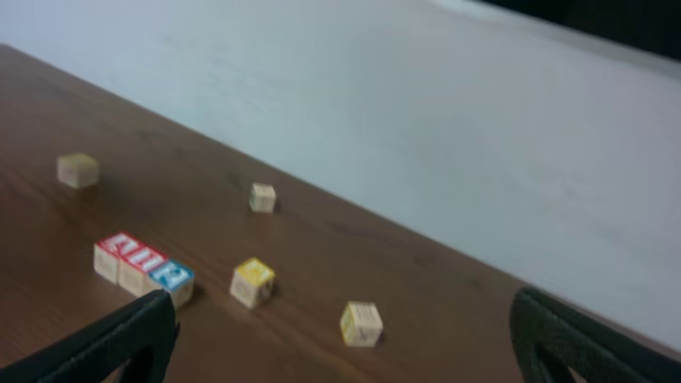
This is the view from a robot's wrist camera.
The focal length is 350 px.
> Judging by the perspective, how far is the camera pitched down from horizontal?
about 23°
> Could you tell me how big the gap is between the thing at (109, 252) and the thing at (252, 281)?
about 3.5 in
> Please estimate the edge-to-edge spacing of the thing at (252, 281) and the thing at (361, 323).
about 3.0 in
